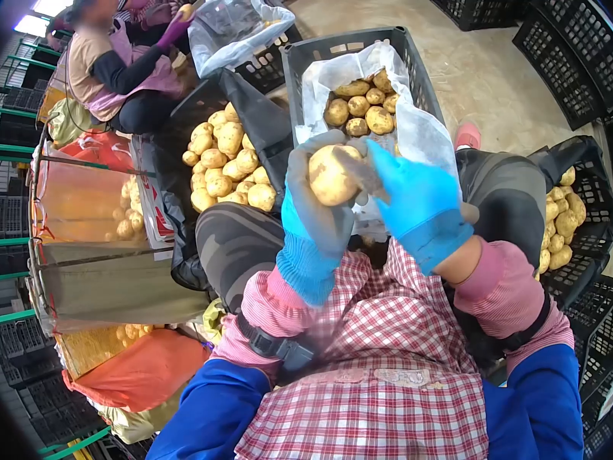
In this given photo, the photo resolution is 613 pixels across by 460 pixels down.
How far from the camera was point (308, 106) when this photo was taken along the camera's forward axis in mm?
518

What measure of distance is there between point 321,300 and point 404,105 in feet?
1.383

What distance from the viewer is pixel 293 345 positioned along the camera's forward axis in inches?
11.04

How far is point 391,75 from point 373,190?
385 millimetres

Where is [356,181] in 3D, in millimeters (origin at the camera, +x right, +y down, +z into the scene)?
(49, -47, 224)

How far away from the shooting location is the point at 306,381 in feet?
0.735

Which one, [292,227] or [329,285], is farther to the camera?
[329,285]

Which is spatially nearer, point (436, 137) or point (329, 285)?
point (329, 285)

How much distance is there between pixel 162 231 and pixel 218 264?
39.5cm

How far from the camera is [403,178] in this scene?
0.196 meters

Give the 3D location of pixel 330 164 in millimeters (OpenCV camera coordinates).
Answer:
(22, -61, 213)

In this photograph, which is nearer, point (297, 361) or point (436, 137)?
point (297, 361)

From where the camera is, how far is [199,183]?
0.688 m

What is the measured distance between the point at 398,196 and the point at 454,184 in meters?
0.065

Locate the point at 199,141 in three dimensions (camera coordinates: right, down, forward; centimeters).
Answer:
(-33.4, -27.2, 64.1)

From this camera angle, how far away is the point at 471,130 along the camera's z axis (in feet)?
1.907

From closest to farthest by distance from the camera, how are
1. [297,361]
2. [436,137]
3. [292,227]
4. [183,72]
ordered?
[292,227], [297,361], [436,137], [183,72]

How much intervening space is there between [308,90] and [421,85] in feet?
0.930

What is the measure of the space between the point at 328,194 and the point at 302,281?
0.313 ft

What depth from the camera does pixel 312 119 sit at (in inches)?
20.36

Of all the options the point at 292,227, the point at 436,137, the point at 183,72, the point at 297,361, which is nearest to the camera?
the point at 292,227

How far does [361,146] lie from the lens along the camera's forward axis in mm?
235

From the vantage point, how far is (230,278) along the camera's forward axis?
1.098 ft
